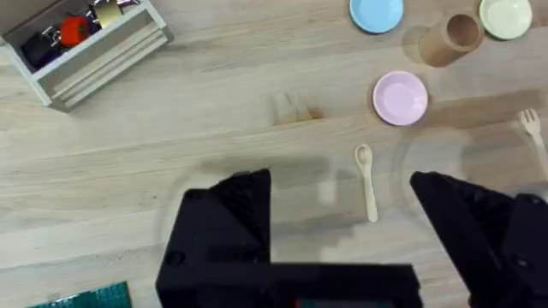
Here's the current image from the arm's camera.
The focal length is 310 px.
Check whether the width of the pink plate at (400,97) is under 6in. Yes.
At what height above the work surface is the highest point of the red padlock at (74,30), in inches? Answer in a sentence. Its top is 1.6in up.
